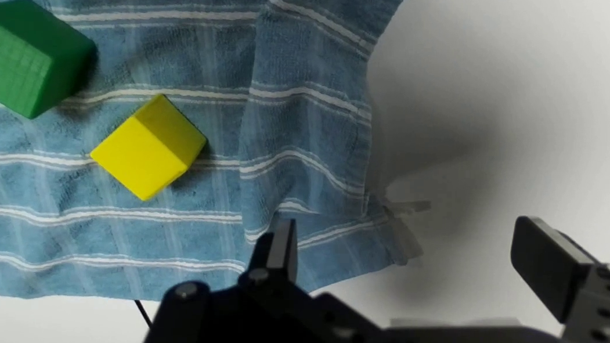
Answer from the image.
Depth-wise, the point at (121, 307) or the point at (65, 211): which comes first? Tell me briefly.
Answer:
Going with the point at (65, 211).
Distance of the point at (60, 13) from the lens? No need to be exact. Tell me briefly.
Answer:
29 cm.
From the camera's point of view, which is nearer: the point at (148, 21) or the point at (415, 268)? Answer in a sentence.
Answer:
That would be the point at (148, 21).
If I'm looking through this camera, how far away is the point at (335, 253)? No need to be exact. Tell me briefly.
Answer:
About 38 cm from the camera.
Camera distance of the point at (339, 257)? No need to be exact. Tell me briefly.
Answer:
38 cm from the camera.
Estimate the true distance between the point at (121, 307) and the point at (65, 211). No need to be exact. Tell me briefly.
Answer:
Just about 14 cm.
